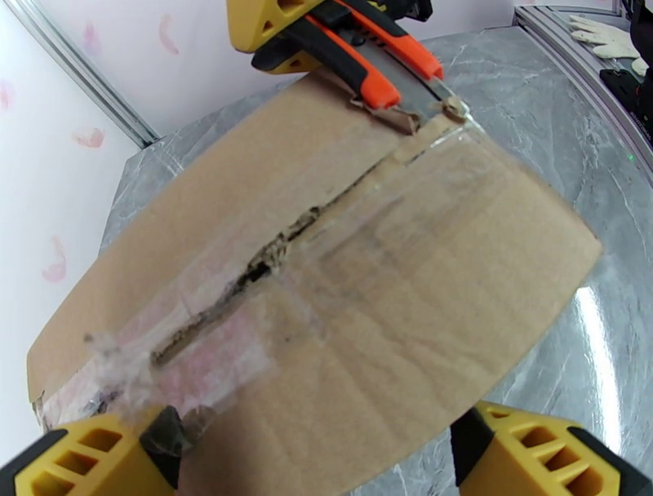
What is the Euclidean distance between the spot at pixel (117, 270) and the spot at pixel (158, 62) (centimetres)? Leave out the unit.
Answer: 50.8
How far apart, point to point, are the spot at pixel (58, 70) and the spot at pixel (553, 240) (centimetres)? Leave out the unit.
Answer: 67.6
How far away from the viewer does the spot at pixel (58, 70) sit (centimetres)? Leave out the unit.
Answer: 38.0
